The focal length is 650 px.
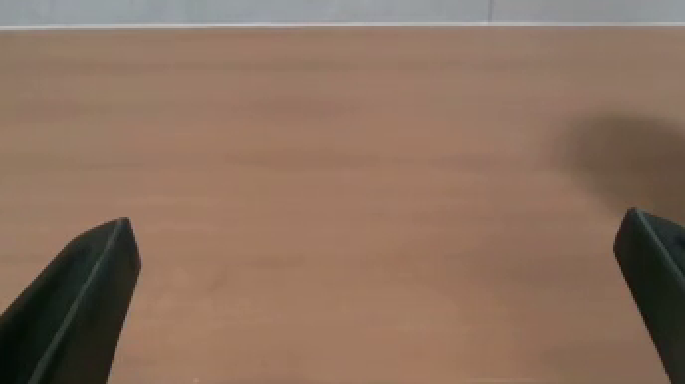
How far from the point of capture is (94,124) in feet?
1.97

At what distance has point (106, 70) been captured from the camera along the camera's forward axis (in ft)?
2.33

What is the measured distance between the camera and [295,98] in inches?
25.75

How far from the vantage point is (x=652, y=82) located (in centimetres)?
70.6

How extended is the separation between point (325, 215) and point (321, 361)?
144 millimetres

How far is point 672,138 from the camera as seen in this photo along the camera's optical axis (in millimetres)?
599

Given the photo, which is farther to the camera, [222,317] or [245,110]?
[245,110]

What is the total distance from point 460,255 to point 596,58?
0.43 m

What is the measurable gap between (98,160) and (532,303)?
0.37 meters

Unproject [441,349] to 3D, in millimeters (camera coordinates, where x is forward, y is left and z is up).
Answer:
(371, -57, -92)

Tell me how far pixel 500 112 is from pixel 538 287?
262 mm

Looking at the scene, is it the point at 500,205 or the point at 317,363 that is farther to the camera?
the point at 500,205

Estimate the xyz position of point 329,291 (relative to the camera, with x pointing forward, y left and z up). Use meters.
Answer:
(0.411, 0.009, -0.064)

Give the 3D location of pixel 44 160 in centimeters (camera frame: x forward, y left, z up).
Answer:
(54.7, 25.2, 2.6)

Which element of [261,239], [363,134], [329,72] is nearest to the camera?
[261,239]

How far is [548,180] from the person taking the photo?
1.747 ft

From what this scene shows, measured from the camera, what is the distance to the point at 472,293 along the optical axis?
1.350ft

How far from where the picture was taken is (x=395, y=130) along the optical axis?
603 mm

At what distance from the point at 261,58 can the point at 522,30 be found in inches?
13.07

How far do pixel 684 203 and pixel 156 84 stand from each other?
1.655 ft

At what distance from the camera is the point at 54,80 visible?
2.254ft

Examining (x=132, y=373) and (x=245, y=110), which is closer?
(x=132, y=373)

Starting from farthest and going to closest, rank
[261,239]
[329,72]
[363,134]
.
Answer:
1. [329,72]
2. [363,134]
3. [261,239]
